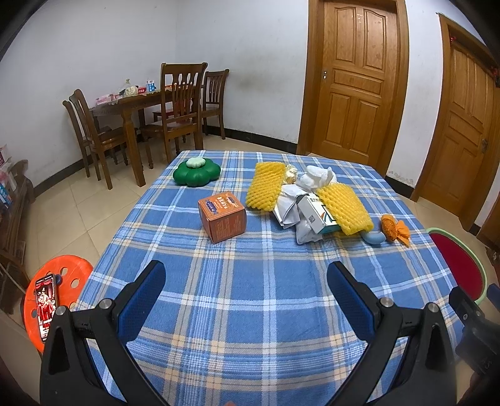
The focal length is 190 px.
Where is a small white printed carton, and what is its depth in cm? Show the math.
Location: (316, 212)
Opposite edges: (302, 195), (328, 232)
Apparent span = sqrt((328 - 302)**2 + (232 - 195)**2) = 45 px
Real span ~ 5.8 cm
Distance = focal length * real span / apparent span = 190 * 5.8 / 45 = 24.5 cm
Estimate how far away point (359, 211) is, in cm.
23.6
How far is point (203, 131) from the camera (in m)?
2.54
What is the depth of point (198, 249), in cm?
23.6
